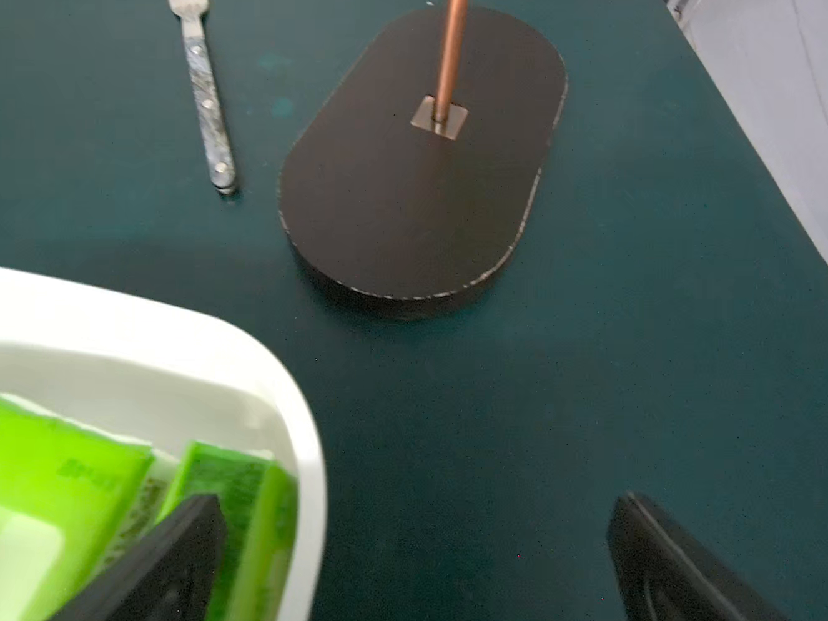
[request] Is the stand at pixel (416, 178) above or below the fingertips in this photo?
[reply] Above
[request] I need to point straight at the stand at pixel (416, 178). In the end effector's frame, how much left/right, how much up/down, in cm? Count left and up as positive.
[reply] [-0.2, +3.7]
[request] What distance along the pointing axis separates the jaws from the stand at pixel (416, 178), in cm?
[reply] 16.1
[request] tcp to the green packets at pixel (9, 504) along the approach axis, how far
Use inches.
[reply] 0.2
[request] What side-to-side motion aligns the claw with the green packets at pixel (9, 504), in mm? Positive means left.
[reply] +98
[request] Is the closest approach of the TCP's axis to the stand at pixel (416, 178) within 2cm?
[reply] No
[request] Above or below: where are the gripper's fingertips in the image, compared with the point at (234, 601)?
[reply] Above
